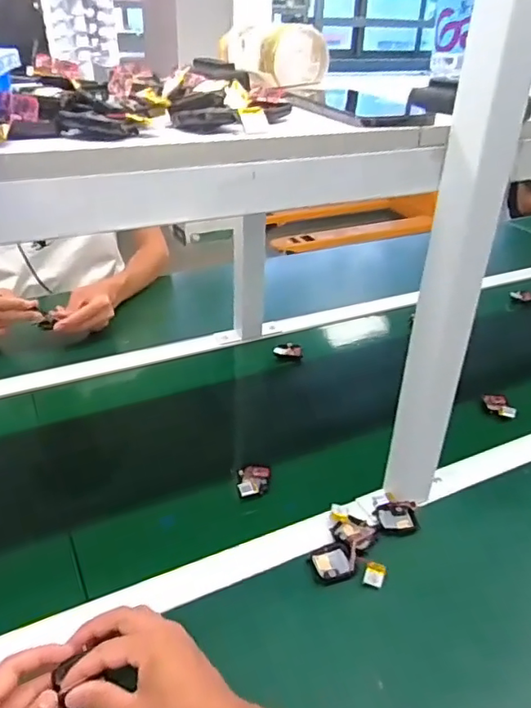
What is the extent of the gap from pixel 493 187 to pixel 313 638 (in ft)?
1.49

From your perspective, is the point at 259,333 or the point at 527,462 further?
the point at 259,333

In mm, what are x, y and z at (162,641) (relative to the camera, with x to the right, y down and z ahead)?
(-76, 212, 412)

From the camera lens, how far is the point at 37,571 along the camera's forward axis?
0.56m

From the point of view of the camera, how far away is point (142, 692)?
39.3cm

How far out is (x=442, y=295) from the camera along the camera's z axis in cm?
51.9

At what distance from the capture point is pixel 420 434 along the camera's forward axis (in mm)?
604

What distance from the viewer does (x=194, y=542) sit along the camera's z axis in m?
0.60

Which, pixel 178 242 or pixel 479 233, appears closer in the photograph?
pixel 479 233

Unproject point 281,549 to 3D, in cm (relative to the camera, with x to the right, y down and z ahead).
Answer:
(1.7, 20.8, 59.5)

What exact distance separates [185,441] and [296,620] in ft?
2.65

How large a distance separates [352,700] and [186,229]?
2.54 m

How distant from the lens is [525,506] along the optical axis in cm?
61.5

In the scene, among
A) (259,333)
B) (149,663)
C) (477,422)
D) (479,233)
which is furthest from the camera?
(259,333)

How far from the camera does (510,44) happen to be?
40.6 centimetres

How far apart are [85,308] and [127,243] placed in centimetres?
32.6

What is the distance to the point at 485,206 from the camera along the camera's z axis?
46.6 cm

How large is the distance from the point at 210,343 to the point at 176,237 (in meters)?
1.90

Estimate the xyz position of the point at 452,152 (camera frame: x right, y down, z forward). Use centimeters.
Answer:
(15.8, -16.9, 47.0)

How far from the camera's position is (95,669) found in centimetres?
41.3

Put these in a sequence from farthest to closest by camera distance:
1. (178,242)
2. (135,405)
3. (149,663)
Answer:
(178,242) > (135,405) > (149,663)

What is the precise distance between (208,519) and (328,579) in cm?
14.7

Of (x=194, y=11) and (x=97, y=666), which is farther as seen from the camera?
(x=194, y=11)
